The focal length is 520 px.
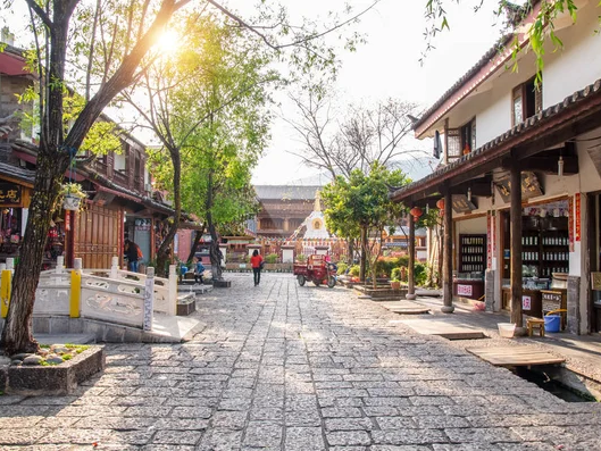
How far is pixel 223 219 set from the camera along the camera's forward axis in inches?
831

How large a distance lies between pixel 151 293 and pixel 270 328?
2.41 meters

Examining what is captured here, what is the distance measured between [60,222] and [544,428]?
12.0 metres

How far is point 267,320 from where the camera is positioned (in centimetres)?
1047

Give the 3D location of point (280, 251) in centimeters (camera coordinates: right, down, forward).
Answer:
(-147, 188, 3763)

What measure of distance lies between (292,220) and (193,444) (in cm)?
4593

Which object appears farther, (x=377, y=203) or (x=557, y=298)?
(x=377, y=203)

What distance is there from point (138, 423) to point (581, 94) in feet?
17.3

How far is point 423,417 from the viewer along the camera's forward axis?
4.31 meters

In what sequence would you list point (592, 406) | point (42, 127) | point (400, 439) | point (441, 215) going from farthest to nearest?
point (441, 215) → point (42, 127) → point (592, 406) → point (400, 439)

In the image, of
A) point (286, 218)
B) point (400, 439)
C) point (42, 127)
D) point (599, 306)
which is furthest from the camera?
point (286, 218)

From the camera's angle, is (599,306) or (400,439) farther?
(599,306)

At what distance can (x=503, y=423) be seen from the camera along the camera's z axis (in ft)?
13.6

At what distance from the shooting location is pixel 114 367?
20.1 feet

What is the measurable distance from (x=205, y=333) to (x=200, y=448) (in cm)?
527

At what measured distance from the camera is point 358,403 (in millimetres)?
4689

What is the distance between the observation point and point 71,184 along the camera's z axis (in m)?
8.83

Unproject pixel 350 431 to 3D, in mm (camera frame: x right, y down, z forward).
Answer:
(380, 1563, 3973)

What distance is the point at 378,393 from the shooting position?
16.5 feet

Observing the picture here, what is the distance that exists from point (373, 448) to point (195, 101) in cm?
1184

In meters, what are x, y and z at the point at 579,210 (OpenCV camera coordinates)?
(4.48, -0.24, 8.36)

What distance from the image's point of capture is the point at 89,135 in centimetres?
1130

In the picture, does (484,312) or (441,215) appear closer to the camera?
(484,312)
